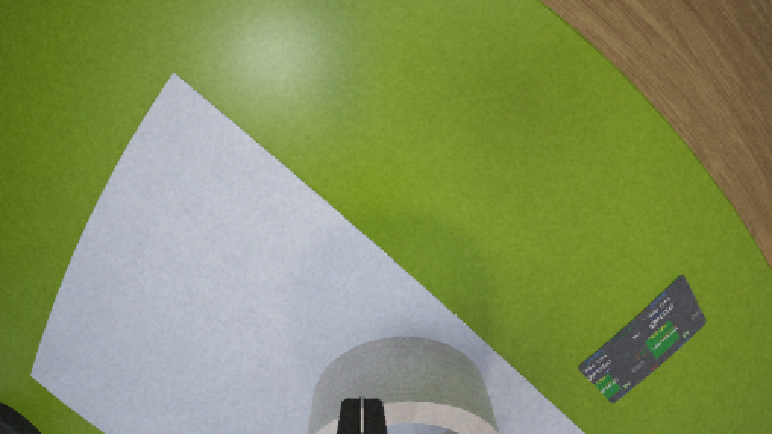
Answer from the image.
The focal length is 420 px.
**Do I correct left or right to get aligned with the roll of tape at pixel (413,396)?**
Hmm, right.

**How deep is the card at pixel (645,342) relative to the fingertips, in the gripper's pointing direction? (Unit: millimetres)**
About 59 millimetres.

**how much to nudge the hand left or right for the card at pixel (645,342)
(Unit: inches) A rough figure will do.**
It's 7 inches to the right.

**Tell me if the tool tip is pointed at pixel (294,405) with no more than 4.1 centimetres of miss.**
no

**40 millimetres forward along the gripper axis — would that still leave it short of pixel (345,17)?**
yes

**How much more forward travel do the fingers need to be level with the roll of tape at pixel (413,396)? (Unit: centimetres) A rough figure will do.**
Something like 2 centimetres.

